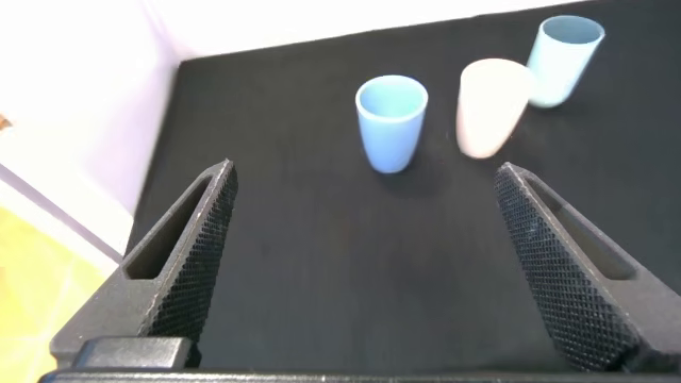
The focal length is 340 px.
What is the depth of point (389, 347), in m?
0.320
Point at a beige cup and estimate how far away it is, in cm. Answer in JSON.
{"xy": [490, 107], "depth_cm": 38.5}
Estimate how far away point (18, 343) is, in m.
1.192
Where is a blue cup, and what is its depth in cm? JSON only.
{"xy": [391, 121], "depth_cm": 35.9}
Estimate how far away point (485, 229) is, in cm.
38.1
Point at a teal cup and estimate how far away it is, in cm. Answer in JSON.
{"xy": [562, 59], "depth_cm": 41.5}
